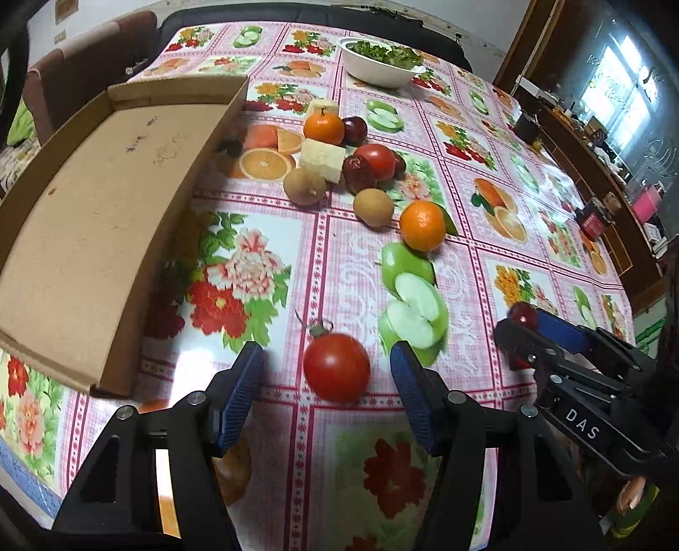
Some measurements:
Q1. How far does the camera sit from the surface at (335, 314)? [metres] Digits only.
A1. 0.144

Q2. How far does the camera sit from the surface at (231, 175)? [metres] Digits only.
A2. 0.180

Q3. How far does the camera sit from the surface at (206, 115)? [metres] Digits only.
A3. 0.212

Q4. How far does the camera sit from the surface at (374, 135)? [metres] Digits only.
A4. 0.252

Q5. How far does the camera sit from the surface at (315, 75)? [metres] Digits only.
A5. 0.313

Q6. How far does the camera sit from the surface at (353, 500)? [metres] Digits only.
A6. 0.091

